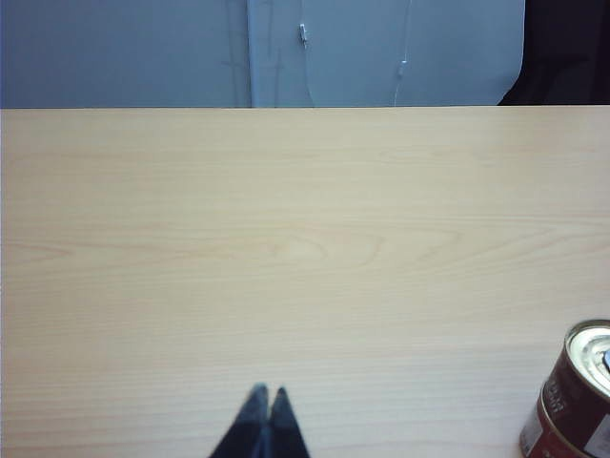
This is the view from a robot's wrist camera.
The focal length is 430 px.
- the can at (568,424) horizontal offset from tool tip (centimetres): right 12
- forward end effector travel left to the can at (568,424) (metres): 0.06
